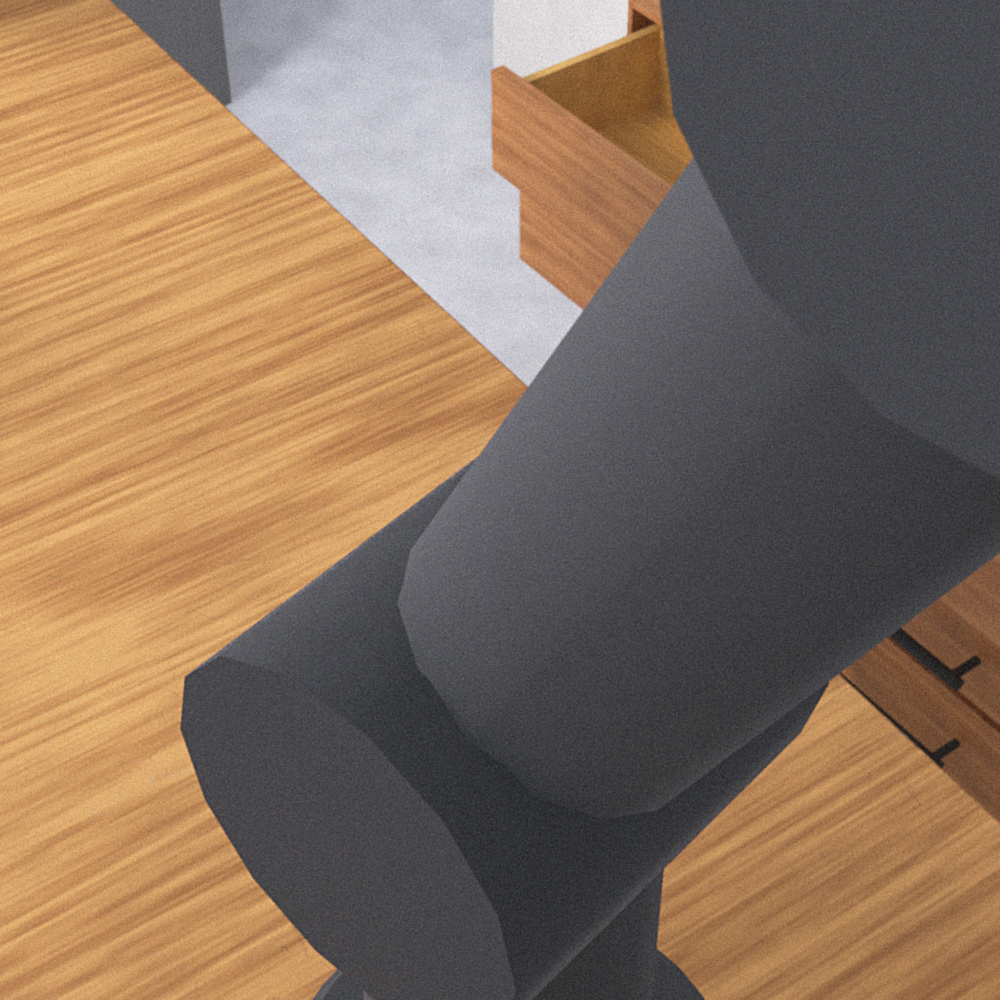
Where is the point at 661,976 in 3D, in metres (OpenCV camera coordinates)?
(0.045, 0.133, 0.550)

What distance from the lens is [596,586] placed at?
306 millimetres

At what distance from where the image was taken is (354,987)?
548 mm

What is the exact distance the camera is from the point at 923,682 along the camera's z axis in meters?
1.591

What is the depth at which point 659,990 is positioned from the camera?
547 mm

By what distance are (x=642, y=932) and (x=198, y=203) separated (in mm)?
517

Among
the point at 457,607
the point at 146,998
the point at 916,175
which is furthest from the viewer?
the point at 146,998

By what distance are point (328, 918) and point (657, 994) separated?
6.38 inches

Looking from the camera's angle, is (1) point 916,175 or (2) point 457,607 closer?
(1) point 916,175

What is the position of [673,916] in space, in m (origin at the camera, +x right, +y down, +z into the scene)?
(0.053, 0.128, 0.605)

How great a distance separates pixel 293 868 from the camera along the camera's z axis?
412mm

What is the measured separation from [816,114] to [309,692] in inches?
7.37

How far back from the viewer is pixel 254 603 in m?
0.701

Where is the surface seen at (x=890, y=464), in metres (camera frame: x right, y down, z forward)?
(0.050, -0.005, 0.251)

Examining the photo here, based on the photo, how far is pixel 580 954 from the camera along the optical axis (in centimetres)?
42.6

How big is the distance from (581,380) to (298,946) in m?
0.346

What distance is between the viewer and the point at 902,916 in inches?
23.82

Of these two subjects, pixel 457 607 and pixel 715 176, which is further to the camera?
pixel 457 607

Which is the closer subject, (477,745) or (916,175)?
(916,175)

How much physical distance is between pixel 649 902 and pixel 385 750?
0.112 meters

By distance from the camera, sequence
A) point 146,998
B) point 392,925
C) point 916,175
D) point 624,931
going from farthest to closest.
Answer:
point 146,998 → point 624,931 → point 392,925 → point 916,175

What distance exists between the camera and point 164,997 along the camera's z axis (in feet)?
1.921

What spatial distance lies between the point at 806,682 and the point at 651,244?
8.2 cm
